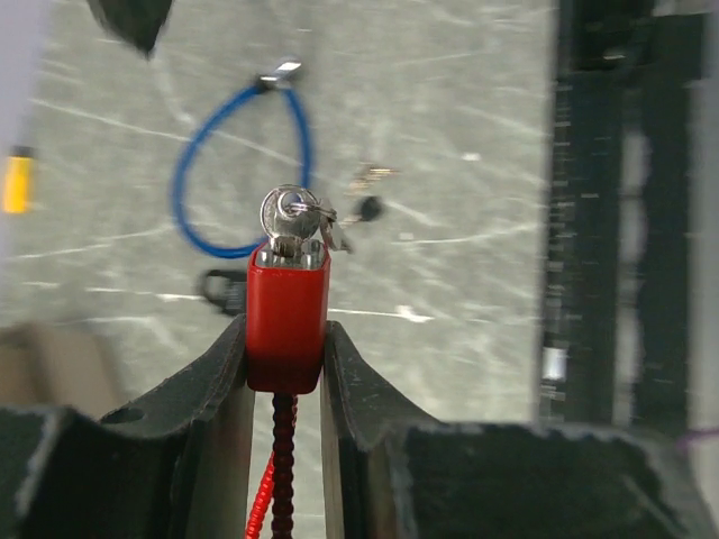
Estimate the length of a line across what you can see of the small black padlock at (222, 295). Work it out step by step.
Real span ≈ 5.1 cm
Edges: (222, 270), (222, 313)
Apparent span = 313 − 270 = 43 px
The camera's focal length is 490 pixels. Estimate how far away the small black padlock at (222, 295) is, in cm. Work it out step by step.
Distance from the camera = focal length × real span ÷ apparent span = 490 × 5.1 ÷ 43 = 58.1 cm
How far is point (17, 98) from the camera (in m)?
0.706
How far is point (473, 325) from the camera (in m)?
0.485
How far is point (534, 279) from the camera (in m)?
0.474
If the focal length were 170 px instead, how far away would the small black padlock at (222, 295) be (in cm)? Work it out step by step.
Distance from the camera = focal length × real span ÷ apparent span = 170 × 5.1 ÷ 43 = 20.2 cm
